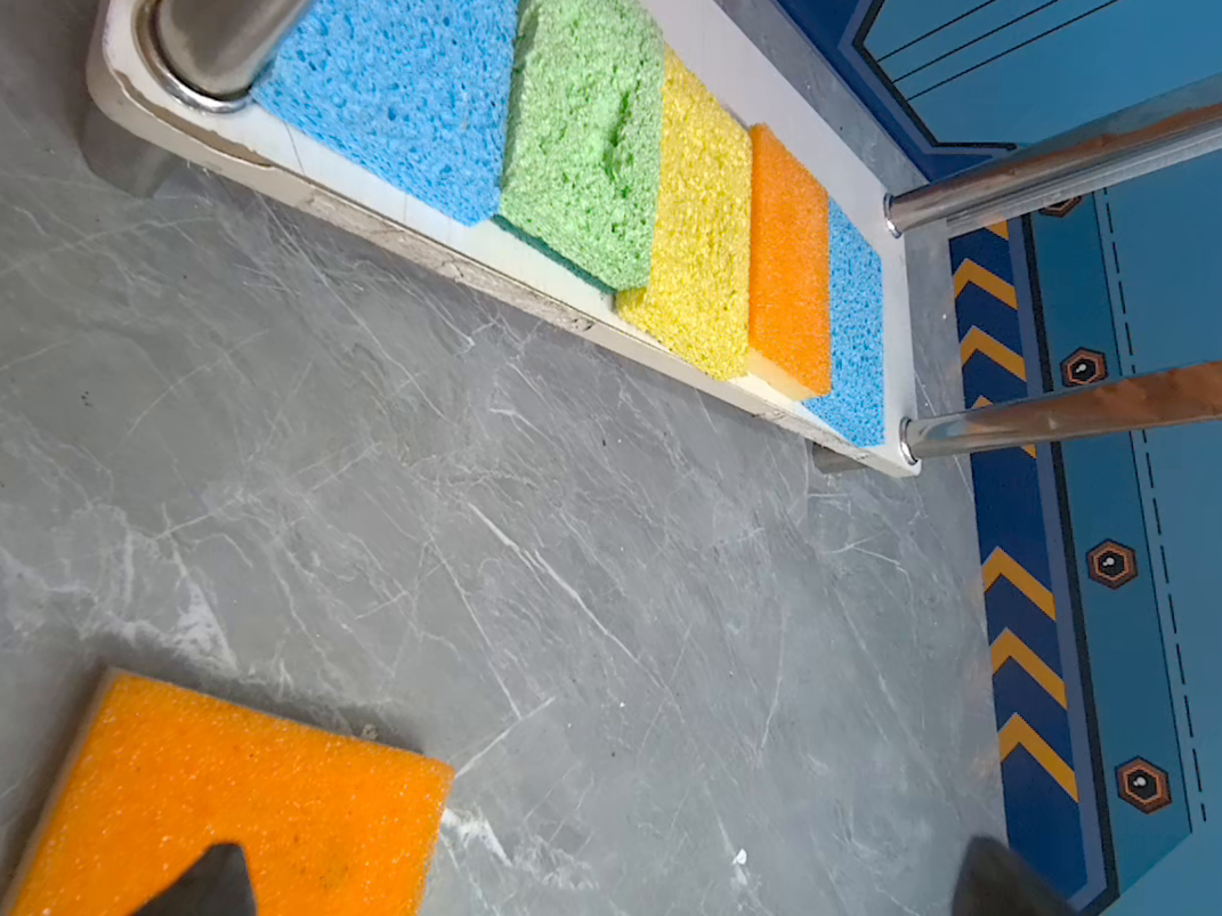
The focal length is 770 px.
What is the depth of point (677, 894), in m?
0.381
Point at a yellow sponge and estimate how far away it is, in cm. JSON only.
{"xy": [692, 305], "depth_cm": 31.7}
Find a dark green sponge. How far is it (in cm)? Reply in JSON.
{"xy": [579, 191], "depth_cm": 27.2}
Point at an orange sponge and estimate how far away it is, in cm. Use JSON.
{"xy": [791, 324], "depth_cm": 37.6}
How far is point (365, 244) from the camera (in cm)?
30.3
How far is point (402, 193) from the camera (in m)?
0.238
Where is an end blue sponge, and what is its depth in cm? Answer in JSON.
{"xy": [388, 76], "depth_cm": 22.3}
